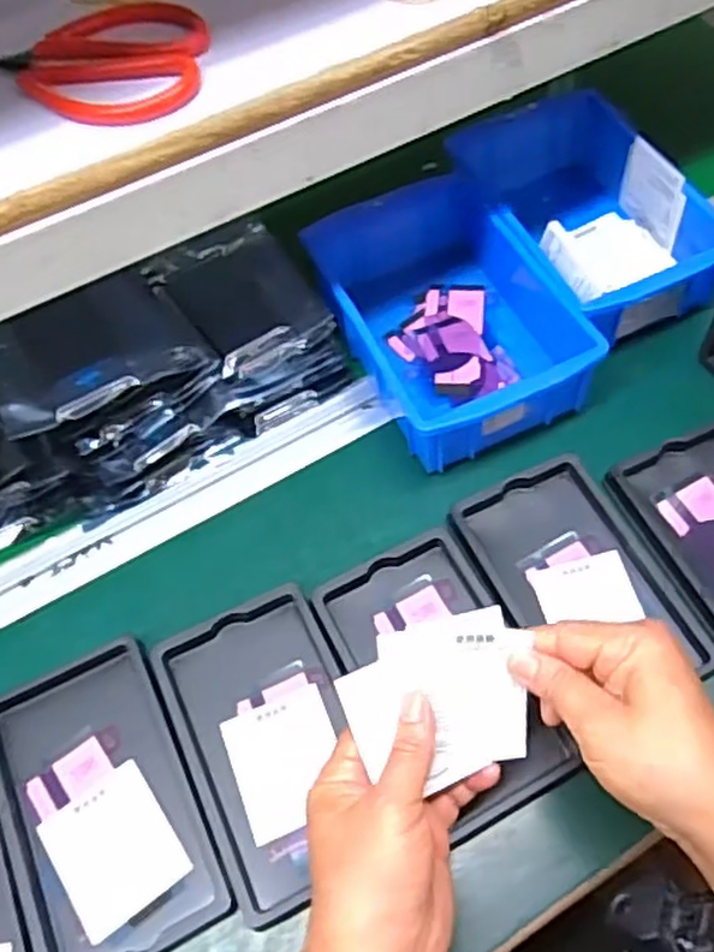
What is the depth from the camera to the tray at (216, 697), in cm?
44.2
